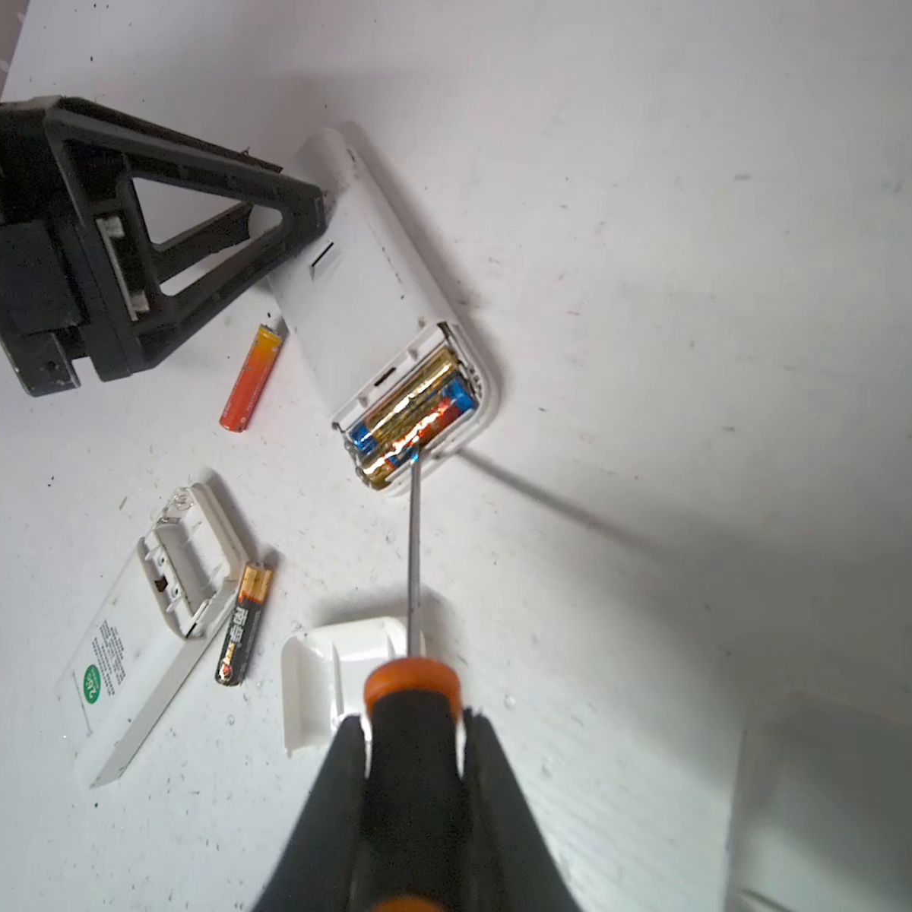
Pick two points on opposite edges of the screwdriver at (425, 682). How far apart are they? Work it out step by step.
Real span ≈ 1.6 cm
Opposite edges: (367, 679), (459, 684)
Apparent span = √((459 − 367)² + (684 − 679)²) = 92 px
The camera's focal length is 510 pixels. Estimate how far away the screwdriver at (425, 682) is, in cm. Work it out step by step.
Distance from the camera = focal length × real span / apparent span = 510 × 1.6 / 92 = 8.9 cm
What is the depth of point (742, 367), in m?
0.121
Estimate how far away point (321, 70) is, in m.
0.225
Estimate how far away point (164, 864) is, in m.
0.206
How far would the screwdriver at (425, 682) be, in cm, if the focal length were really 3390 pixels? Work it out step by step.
Distance from the camera = focal length × real span / apparent span = 3390 × 1.6 / 92 = 59.0 cm
